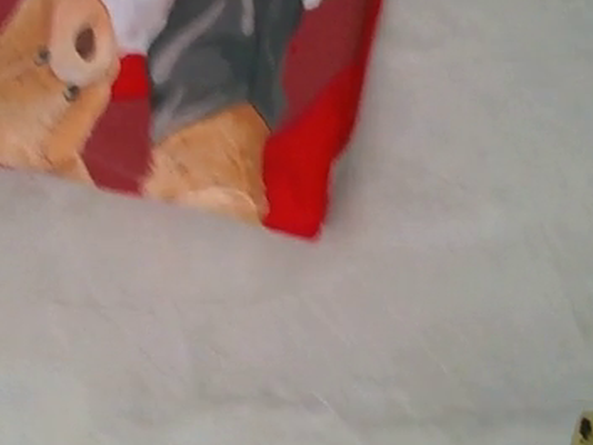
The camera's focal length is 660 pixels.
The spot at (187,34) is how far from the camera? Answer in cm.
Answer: 26.9 centimeters
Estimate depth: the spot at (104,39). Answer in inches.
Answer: 11.0 inches
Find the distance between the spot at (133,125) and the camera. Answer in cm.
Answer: 26.9 centimeters
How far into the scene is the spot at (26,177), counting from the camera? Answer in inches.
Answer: 13.0 inches
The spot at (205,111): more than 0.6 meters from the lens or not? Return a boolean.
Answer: false
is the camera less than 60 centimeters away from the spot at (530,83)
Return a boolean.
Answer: true
